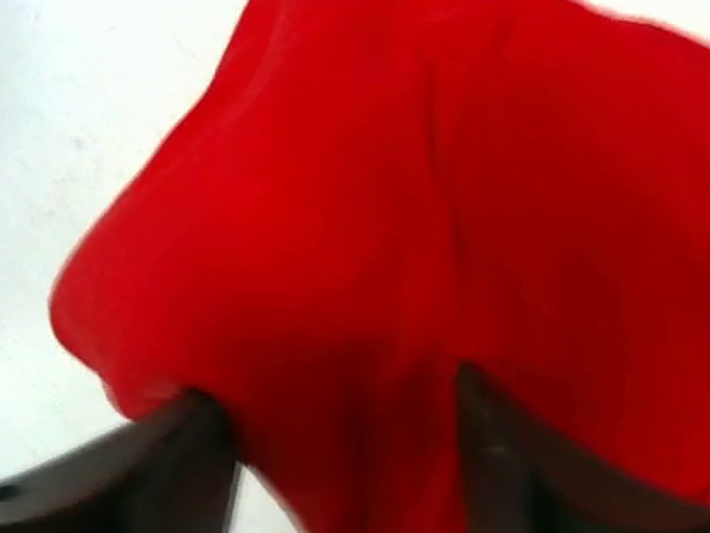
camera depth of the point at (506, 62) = 17cm
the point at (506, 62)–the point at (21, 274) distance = 22cm
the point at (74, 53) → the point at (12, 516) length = 24cm
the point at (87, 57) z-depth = 26cm
